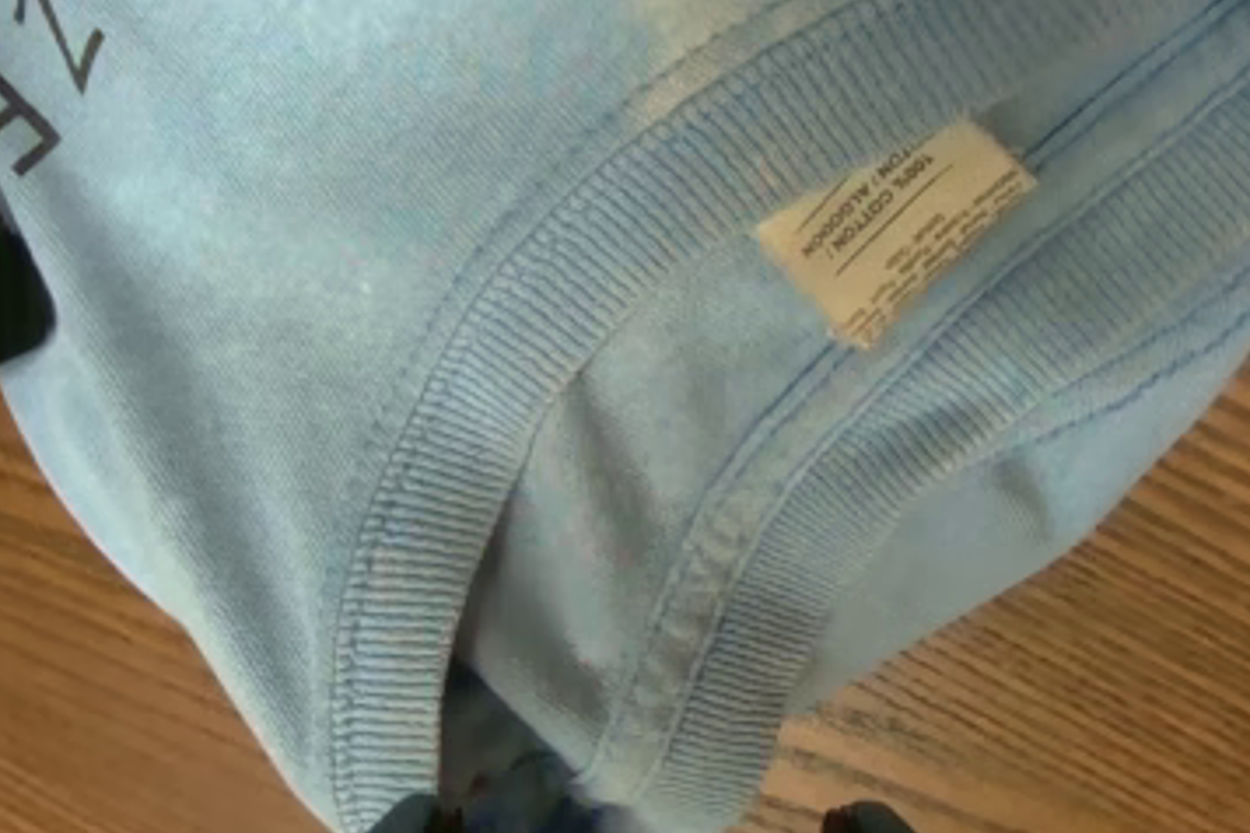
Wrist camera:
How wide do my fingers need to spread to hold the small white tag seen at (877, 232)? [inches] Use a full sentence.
Side to side, the width of the small white tag seen at (877, 232) is about 0.6 inches.
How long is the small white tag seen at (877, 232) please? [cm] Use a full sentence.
Judging from the image, the small white tag seen at (877, 232) is about 2.6 centimetres long.
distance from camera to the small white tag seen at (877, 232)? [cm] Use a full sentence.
The small white tag seen at (877, 232) sits 13.1 centimetres from the camera.
